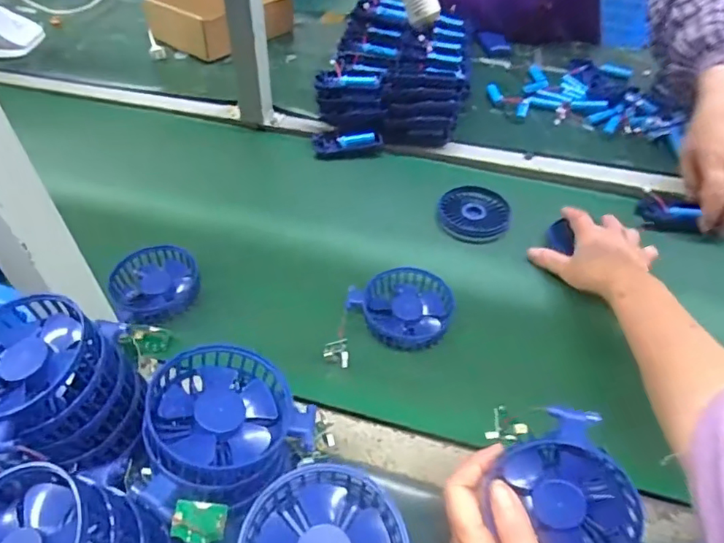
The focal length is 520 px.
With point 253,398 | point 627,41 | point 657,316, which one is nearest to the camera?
point 253,398

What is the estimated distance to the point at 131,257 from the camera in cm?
54.8

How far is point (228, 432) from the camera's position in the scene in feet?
1.050

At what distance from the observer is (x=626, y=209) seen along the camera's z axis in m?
0.656

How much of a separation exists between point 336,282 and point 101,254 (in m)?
0.253

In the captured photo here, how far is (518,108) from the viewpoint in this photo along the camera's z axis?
2.543 feet

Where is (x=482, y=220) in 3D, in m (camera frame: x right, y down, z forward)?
(0.143, -0.061, 0.632)

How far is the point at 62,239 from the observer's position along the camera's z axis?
36.7 centimetres

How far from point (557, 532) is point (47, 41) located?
106.1 centimetres

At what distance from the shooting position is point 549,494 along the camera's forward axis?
337 mm

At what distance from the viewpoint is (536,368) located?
0.539 meters

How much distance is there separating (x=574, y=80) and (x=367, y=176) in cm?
39.0

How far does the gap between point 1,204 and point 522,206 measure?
1.759 feet

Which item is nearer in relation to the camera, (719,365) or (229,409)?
(229,409)

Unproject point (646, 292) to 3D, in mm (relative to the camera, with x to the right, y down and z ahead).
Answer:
(244, 18, 460)

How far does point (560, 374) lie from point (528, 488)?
209 mm

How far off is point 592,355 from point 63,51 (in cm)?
94.8

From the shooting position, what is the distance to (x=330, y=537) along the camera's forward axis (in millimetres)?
286

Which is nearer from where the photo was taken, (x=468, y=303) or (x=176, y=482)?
(x=176, y=482)

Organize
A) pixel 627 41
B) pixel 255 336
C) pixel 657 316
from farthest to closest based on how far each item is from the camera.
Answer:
pixel 627 41 → pixel 255 336 → pixel 657 316

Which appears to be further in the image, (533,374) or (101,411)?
(533,374)

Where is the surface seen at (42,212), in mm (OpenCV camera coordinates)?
(-218, -40, 348)

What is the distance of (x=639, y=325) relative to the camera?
1.482 feet
